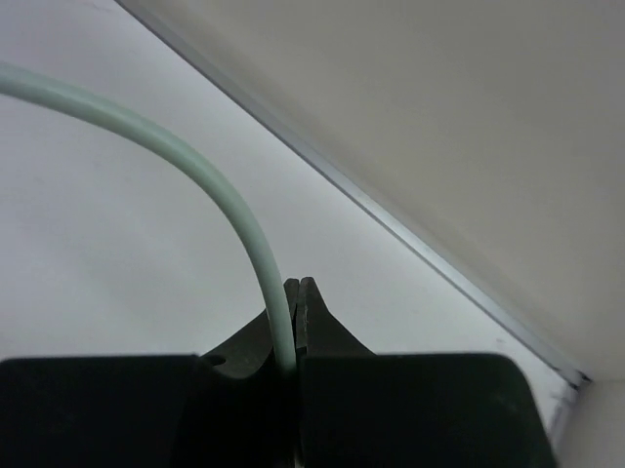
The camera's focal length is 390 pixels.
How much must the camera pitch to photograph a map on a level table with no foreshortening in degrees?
Around 29 deg
